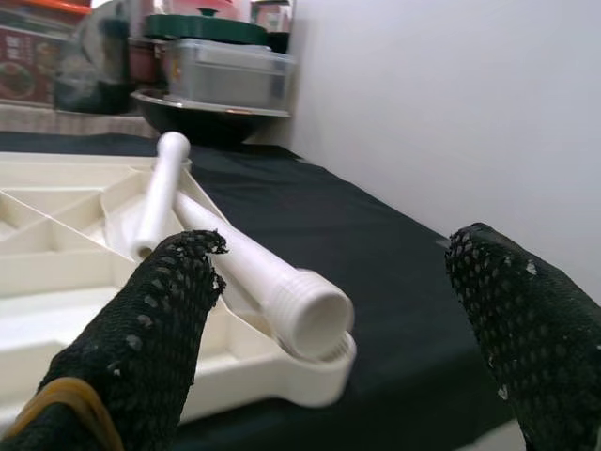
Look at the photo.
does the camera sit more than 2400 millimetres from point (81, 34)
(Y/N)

N

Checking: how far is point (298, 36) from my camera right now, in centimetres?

96.9 centimetres, roughly.

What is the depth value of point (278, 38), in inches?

Somewhere near 39.5 inches.

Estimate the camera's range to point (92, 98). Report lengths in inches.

Estimated at 45.0 inches.

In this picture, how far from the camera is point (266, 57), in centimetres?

94.5 centimetres, roughly.

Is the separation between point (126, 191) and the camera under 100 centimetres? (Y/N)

Y

